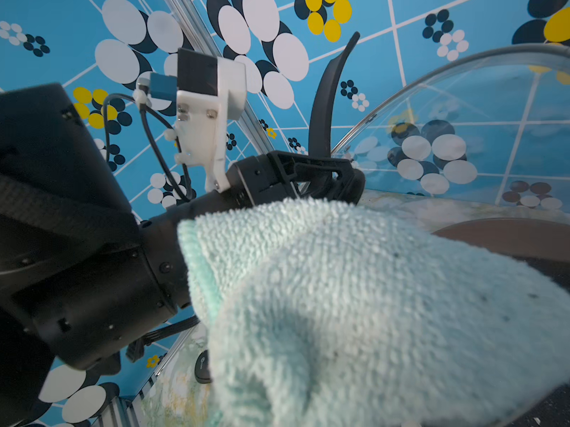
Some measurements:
### Roughly how far is point 278,68 from point 495,106 in the actual scene? Report lengths in inches.
Just about 16.1 in.

### Find the distance between point 271,64 and the camera. Report lengths in inches.
It's about 21.5 in away.

### Measured from the camera, is point 495,106 farther than point 381,81? (yes/no)
no

### Which one is deeper in the image, point 267,409 or point 290,147?
Point 290,147 lies farther out.

